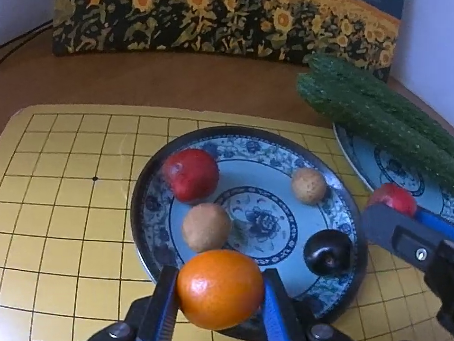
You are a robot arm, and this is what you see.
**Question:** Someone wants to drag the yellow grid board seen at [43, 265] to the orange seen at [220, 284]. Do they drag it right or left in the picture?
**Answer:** right

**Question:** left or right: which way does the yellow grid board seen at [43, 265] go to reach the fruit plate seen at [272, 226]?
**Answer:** right

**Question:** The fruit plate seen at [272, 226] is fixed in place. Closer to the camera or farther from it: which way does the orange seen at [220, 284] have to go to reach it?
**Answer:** farther

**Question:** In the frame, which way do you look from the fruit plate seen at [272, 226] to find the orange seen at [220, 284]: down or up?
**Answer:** down

